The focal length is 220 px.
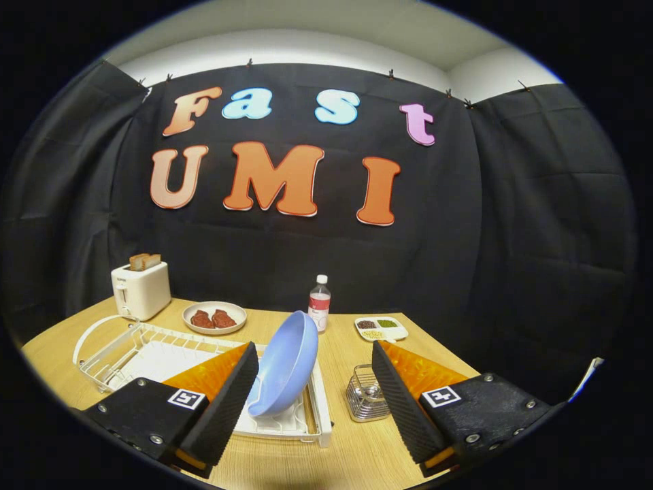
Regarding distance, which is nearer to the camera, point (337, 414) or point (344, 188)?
point (337, 414)

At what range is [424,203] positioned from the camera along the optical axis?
0.82m

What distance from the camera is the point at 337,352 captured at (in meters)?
0.49

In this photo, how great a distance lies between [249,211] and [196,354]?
1.886ft

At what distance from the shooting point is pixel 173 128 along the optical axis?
71.1 cm

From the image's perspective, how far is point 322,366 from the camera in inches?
16.76

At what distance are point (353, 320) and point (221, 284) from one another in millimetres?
515

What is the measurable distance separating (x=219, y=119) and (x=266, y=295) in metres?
0.87

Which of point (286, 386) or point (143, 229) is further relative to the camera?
point (143, 229)

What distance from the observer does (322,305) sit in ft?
1.87

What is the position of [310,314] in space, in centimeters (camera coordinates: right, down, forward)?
(-4.2, 21.6, 58.0)

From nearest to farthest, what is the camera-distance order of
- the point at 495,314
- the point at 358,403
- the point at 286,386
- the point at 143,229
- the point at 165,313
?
1. the point at 286,386
2. the point at 358,403
3. the point at 165,313
4. the point at 495,314
5. the point at 143,229

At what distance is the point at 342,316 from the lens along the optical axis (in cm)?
73.3

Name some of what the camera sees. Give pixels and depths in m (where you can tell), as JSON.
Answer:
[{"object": "divided tray", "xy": [381, 329], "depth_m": 0.603}, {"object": "dish rack", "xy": [143, 344], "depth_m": 0.331}, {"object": "desk", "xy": [348, 450]}, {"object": "toaster", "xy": [141, 290], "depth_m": 0.448}, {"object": "plate", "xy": [286, 363]}, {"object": "basket", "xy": [366, 393]}]

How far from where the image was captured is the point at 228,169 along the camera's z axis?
29.30 inches

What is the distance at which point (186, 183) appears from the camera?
739 mm

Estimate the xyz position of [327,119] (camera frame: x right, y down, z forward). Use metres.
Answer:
(0.012, -0.579, 0.764)

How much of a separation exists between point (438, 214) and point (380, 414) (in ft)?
2.69
